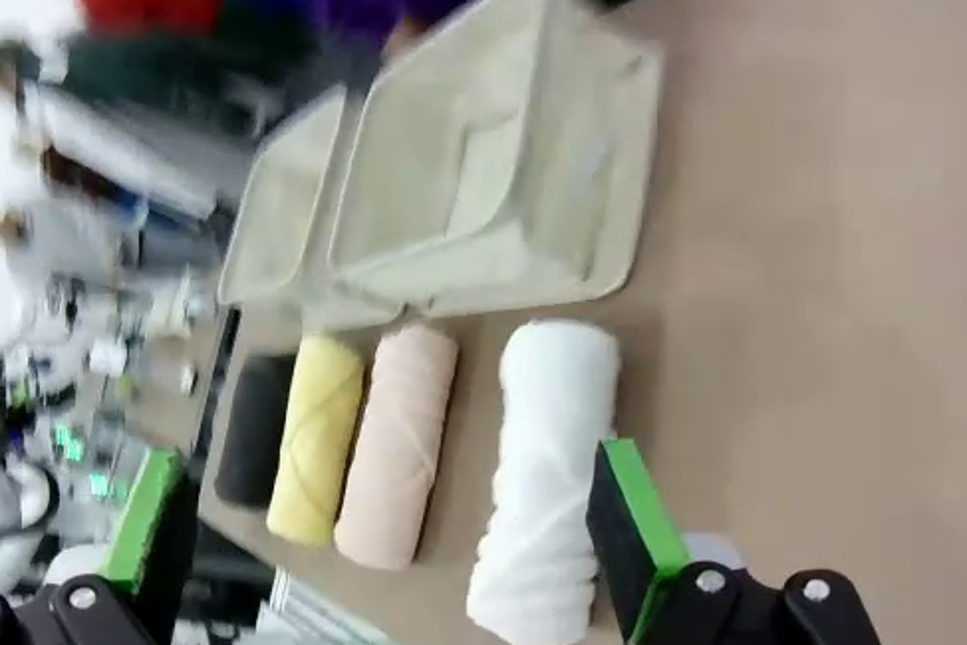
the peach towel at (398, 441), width The peach towel at (398, 441): about 7.5 cm.
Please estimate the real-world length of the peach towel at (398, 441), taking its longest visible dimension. close to 21.9 cm
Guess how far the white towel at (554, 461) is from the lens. Roughly 43.4 cm from the viewpoint.
